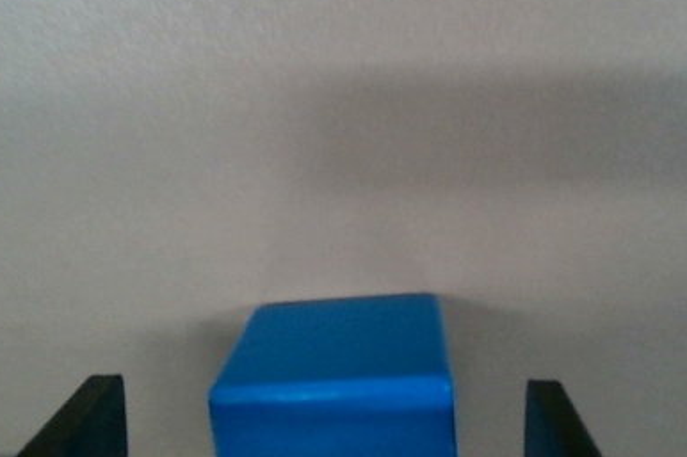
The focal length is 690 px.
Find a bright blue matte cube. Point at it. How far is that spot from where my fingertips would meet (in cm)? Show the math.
Where the fingertips would meet: at (332, 397), depth: about 16.4 cm
Bright blue matte cube: at (337, 431), depth: about 14.4 cm
Forward = object depth - fingertip depth = 14.4 - 16.4 = -2.0 cm
Right of the fingertips: about 0.2 cm
Down from the fingertips: about 0.0 cm
Distance = sqrt(forward^2 + right^2 + down^2) = sqrt((-2.0)^2 + 0.2^2 + 0.0^2) = 2.0 cm
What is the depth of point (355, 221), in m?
0.18
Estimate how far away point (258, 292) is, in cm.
18.6
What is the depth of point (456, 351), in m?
0.19
